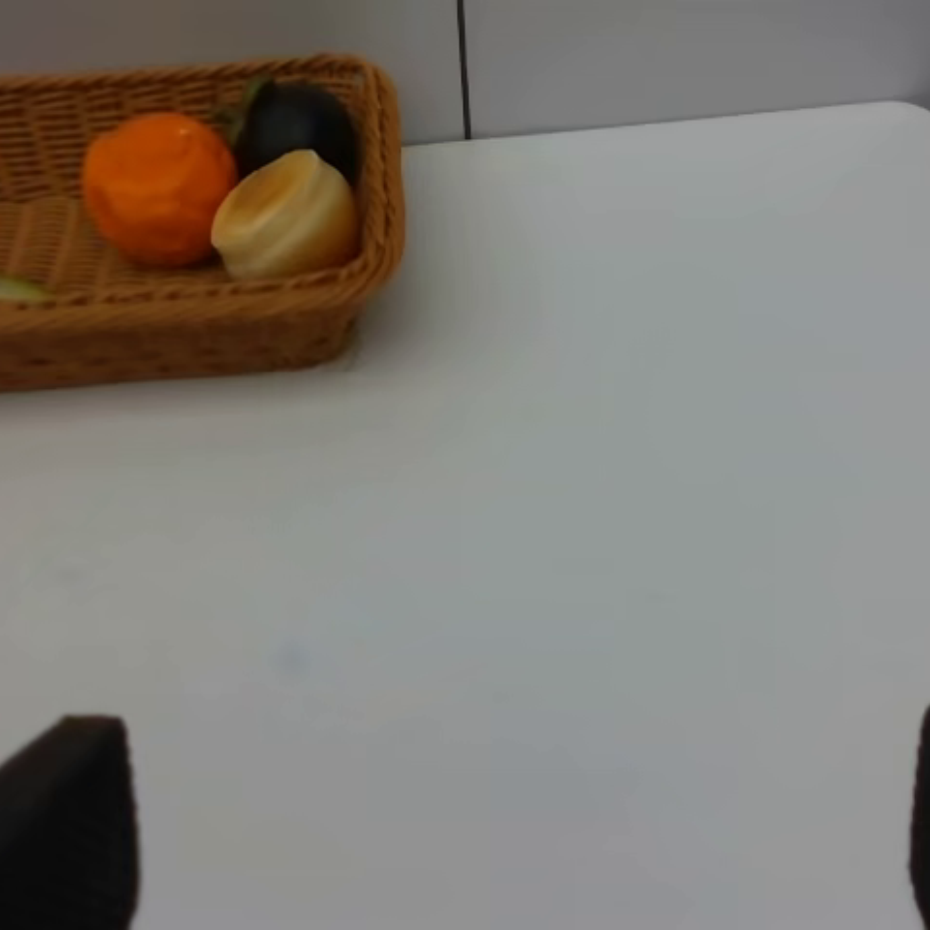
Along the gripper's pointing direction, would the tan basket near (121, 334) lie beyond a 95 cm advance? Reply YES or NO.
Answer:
NO.
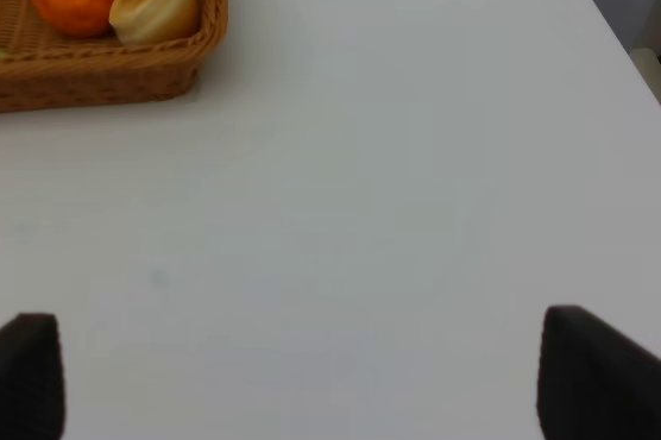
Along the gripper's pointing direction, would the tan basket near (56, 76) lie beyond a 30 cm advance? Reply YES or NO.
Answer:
YES.
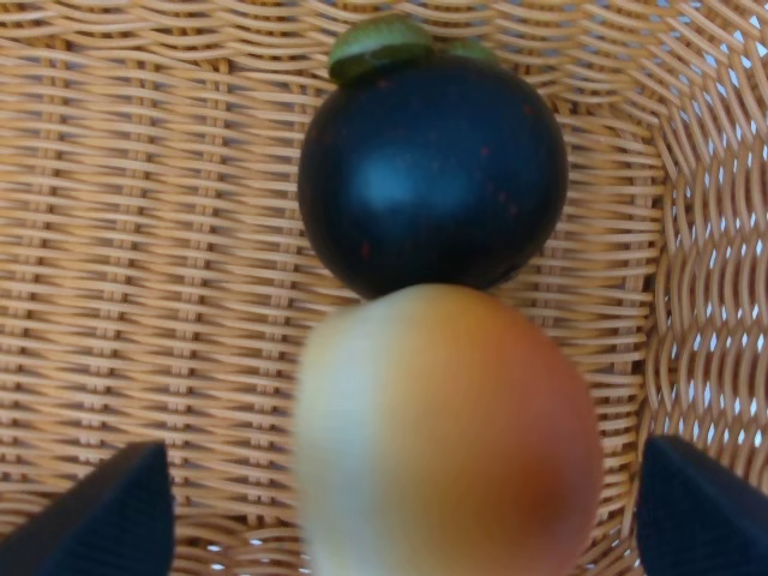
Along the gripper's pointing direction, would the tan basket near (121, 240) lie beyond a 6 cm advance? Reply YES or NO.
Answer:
YES.
